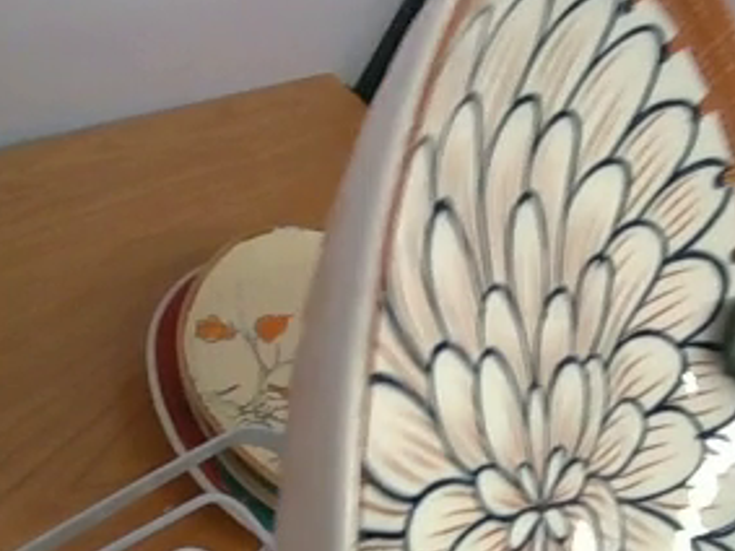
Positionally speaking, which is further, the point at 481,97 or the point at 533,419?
the point at 533,419

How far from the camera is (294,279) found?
55.0 cm

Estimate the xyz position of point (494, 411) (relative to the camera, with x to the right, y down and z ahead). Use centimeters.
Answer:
(2.2, 2.3, 17.1)

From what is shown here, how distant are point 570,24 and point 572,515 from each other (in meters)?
0.091

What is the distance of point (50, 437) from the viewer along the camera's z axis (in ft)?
1.510

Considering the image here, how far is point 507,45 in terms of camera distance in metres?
0.161

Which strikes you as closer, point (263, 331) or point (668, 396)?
point (668, 396)

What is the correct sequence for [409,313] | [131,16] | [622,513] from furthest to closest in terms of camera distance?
1. [131,16]
2. [622,513]
3. [409,313]

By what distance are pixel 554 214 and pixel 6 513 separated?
1.048 feet

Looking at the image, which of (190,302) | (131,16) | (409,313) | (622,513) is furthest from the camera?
(131,16)

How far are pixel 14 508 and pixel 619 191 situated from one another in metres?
0.319

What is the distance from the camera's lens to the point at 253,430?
1.463 feet

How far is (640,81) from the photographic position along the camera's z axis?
0.197 meters

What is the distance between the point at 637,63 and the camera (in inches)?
7.63

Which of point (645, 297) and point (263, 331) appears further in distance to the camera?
point (263, 331)

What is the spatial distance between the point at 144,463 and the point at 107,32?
9.89 inches

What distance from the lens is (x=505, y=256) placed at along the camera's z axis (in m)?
0.173

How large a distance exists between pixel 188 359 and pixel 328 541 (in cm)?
39.7

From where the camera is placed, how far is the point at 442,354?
0.510 feet

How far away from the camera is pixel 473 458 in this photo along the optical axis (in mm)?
163

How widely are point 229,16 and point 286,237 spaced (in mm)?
178

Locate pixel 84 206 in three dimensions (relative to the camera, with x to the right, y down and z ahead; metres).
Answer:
(-0.157, -0.037, 0.579)

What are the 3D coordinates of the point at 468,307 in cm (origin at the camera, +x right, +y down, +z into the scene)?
(1.6, 0.5, 16.2)
